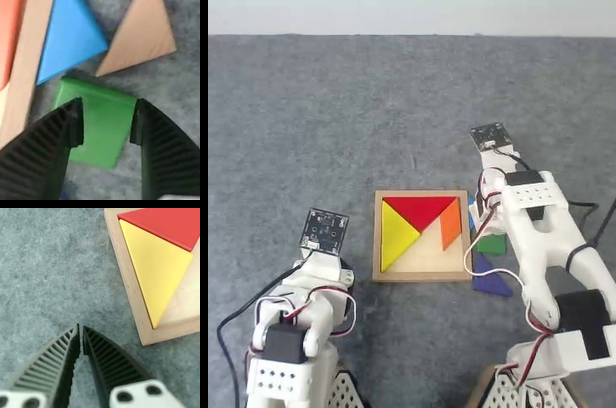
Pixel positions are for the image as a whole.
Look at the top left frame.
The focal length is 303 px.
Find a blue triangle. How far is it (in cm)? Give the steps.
Location: (70, 30)
Endpoints: (48, 26), (105, 39)
Size in the image = √((105 − 48)² + (39 − 26)²) = 58 px
Physical size ≈ 2.3 cm
Depth = focal length × physical size ÷ size in the image = 303 × 2.3 ÷ 58 = 12.0 cm
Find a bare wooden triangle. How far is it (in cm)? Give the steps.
Location: (141, 30)
Endpoints: (122, 19), (175, 46)
Size in the image = √((175 − 122)² + (46 − 19)²) = 59 px
Physical size ≈ 2.4 cm
Depth = focal length × physical size ÷ size in the image = 303 × 2.4 ÷ 59 = 12.3 cm
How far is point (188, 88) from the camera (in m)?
0.133
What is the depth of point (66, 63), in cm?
12.2
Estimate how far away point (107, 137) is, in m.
0.132
